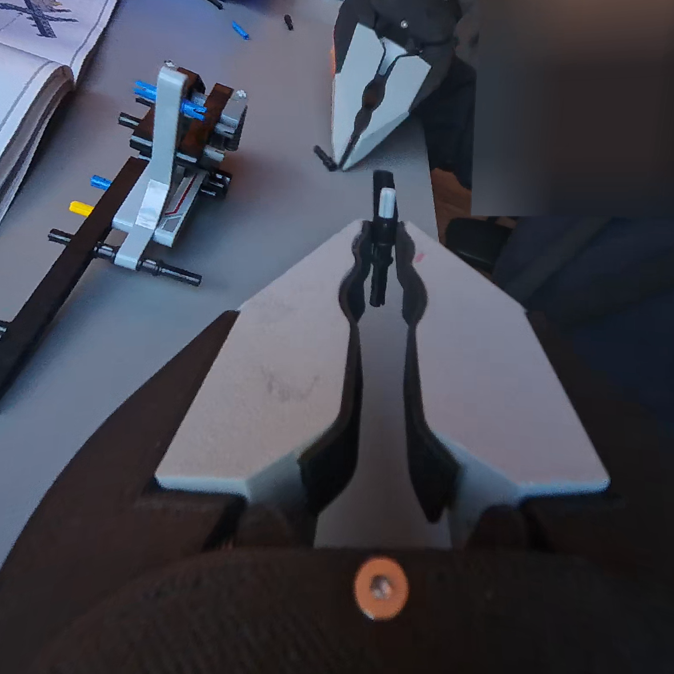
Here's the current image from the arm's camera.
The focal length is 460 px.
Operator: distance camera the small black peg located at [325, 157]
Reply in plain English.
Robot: The range from the camera to the small black peg located at [325, 157] is 31.7 centimeters.
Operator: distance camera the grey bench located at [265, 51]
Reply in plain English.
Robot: The range from the camera to the grey bench located at [265, 51] is 40.1 centimeters.
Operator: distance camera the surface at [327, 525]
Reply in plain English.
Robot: The range from the camera to the surface at [327, 525] is 17.5 centimeters.
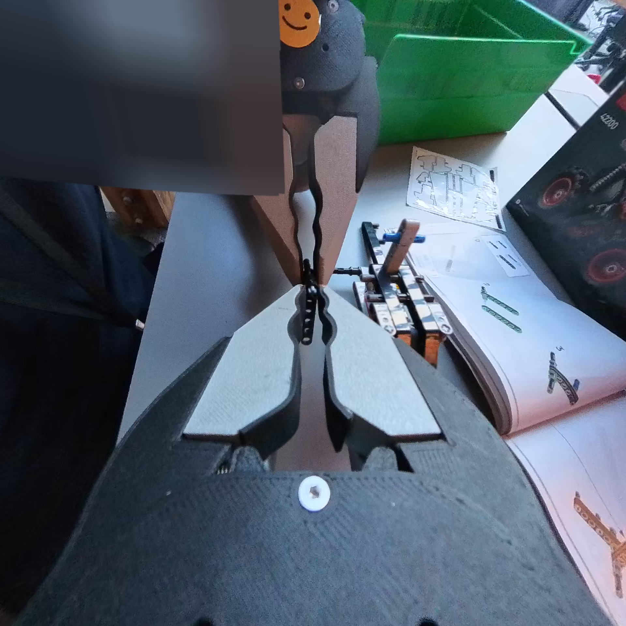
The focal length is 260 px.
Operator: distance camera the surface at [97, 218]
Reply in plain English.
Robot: The range from the camera to the surface at [97, 218] is 22.2 centimeters.
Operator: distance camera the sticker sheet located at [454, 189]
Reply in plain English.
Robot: The range from the camera to the sticker sheet located at [454, 189] is 30.8 centimeters.
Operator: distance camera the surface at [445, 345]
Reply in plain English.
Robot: The range from the camera to the surface at [445, 345] is 20.9 centimeters.
